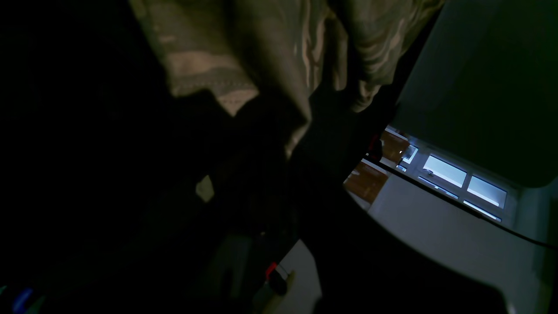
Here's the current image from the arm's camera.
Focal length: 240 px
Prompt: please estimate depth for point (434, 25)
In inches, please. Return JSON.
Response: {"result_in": 24.1}

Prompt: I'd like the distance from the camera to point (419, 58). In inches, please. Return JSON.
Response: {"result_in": 26.6}

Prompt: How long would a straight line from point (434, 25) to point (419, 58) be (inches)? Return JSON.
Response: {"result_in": 3.5}

